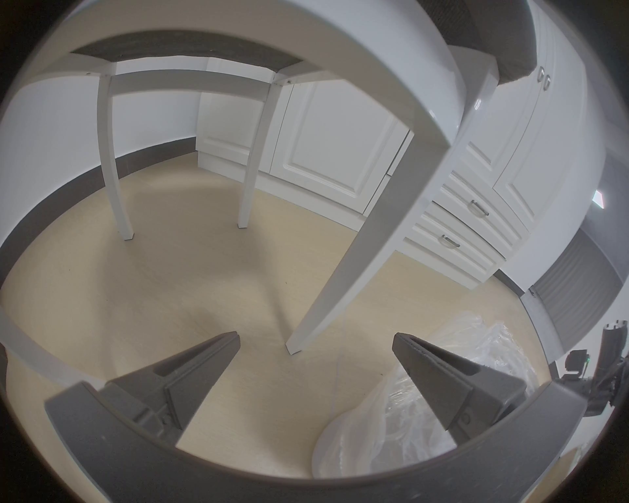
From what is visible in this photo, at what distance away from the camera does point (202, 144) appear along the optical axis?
0.583 m

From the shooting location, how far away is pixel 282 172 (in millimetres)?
612

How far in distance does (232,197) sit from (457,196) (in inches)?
32.98

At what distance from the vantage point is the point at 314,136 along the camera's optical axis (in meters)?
0.509

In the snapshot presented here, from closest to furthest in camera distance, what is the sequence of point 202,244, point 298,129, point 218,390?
point 218,390 < point 202,244 < point 298,129

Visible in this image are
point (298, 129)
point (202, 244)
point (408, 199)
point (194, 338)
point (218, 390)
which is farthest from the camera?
point (298, 129)

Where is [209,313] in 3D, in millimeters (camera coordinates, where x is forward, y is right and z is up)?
(278, -199, -115)

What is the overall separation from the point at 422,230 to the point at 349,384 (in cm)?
61.6

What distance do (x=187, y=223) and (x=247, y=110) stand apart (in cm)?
45.6

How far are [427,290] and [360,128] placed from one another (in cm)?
63.5

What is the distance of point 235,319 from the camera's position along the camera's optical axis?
0.291 meters

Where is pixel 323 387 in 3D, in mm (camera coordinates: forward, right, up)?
(253, 16, -241)

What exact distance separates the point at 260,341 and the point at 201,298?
14.5 centimetres

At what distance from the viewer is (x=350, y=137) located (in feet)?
1.595

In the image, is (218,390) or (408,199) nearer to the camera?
(408,199)

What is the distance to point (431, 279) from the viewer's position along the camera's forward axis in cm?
65.1

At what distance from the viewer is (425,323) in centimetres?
45.1

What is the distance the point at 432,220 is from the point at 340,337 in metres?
0.568

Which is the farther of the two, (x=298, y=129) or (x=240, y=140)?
(x=240, y=140)

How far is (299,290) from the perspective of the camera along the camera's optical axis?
1.295 feet

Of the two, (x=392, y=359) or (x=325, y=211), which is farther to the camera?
(x=325, y=211)

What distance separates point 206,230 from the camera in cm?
42.4

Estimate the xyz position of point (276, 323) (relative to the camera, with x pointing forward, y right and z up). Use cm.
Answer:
(31.6, -7.6, -14.0)
